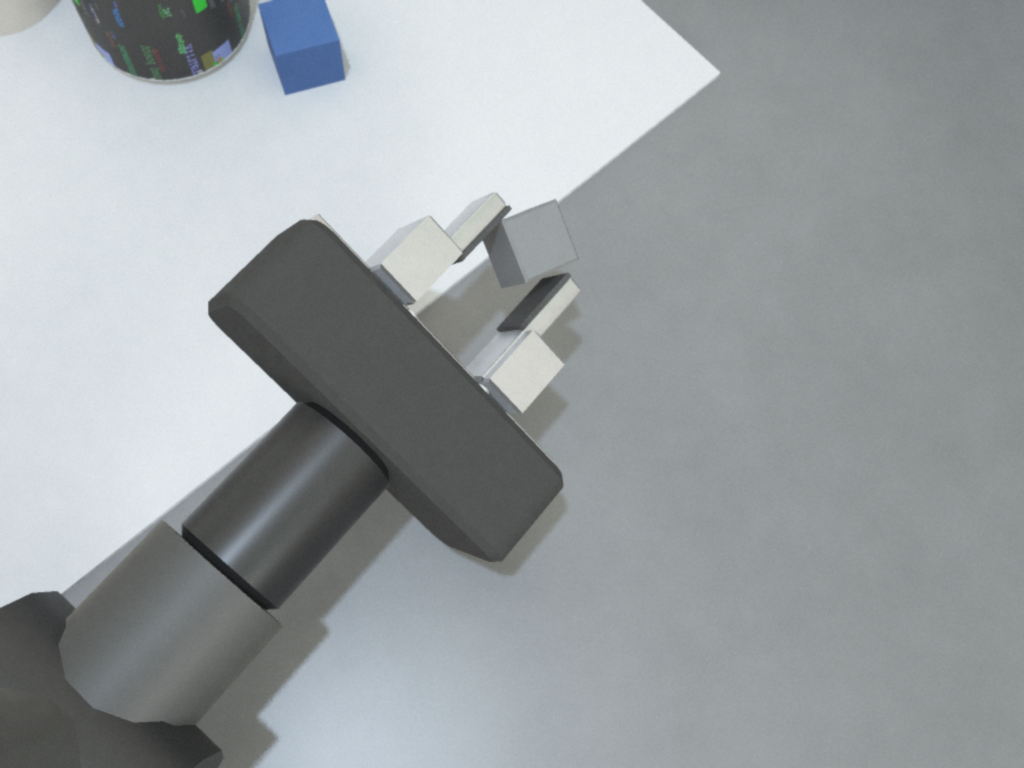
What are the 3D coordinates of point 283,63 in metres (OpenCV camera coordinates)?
(-0.100, -0.140, 0.451)

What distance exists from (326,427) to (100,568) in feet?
0.465

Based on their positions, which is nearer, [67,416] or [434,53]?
[67,416]

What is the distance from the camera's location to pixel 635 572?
16.25 inches

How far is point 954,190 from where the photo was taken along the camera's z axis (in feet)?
1.582

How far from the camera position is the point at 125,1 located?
416mm

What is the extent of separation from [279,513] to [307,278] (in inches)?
2.80

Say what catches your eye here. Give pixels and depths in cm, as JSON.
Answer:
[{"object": "cube", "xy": [530, 245], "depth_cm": 35.5}]

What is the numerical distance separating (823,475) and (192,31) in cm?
32.8

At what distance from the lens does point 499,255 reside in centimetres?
36.5

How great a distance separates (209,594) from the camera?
298 millimetres

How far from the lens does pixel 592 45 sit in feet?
1.616

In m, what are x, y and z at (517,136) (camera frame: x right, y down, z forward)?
(0.003, -0.114, 0.473)

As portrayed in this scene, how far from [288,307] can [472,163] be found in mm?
187

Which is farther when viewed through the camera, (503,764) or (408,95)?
(408,95)

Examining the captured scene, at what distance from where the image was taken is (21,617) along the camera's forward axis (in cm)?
29.5

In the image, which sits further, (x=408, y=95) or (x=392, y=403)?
(x=408, y=95)

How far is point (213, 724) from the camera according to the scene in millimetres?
384
